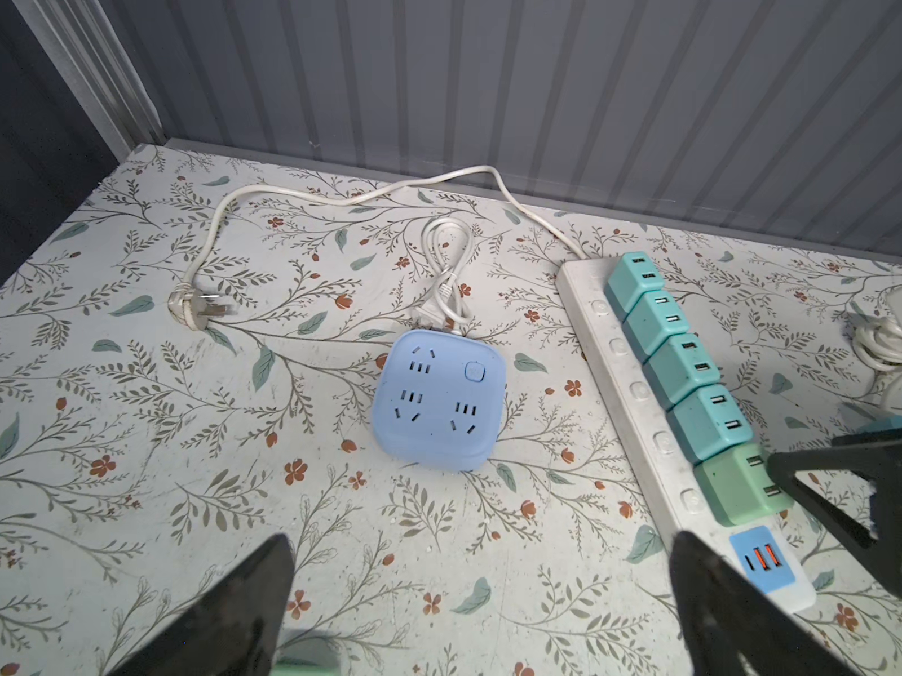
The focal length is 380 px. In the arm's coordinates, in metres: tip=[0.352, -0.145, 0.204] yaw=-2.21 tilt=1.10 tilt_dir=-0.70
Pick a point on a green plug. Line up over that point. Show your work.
Green plug: at (726, 489)
Going straight down, the gripper lands at: (439, 606)
Offset right in the image ≈ 0.188 m
Offset up in the image ≈ 0.059 m
Image right, in the arm's axes = (cos(yaw), sin(yaw)) = (cos(-2.21), sin(-2.21)) = (-0.597, -0.803)
Image up, in the arm's axes = (-sin(yaw), cos(yaw)) = (0.803, -0.597)
Move = offset right * image right + offset up * image up = 0.188 * (-0.597, -0.803) + 0.059 * (0.803, -0.597) = (-0.065, -0.186) m
New position = tip + move = (0.352, -0.145) + (-0.065, -0.186) = (0.287, -0.331) m
Length of the move = sqrt((-0.065)^2 + (-0.186)^2) = 0.197 m
Already lined up (within 0.02 m)? 0.197 >= 0.02, so no
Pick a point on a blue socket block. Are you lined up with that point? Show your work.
Blue socket block: at (436, 403)
Going straight down, the gripper lands at: (439, 606)
Offset right in the image ≈ -0.010 m
Offset up in the image ≈ 0.119 m
Image right, in the arm's axes = (cos(yaw), sin(yaw)) = (cos(-2.21), sin(-2.21)) = (-0.597, -0.803)
Image up, in the arm's axes = (-sin(yaw), cos(yaw)) = (0.803, -0.597)
Move = offset right * image right + offset up * image up = -0.010 * (-0.597, -0.803) + 0.119 * (0.803, -0.597) = (0.102, -0.063) m
New position = tip + move = (0.352, -0.145) + (0.102, -0.063) = (0.454, -0.208) m
Length of the move = sqrt(0.102^2 + (-0.063)^2) = 0.120 m
Lined up (within 0.02 m)? 0.120 >= 0.02, so no
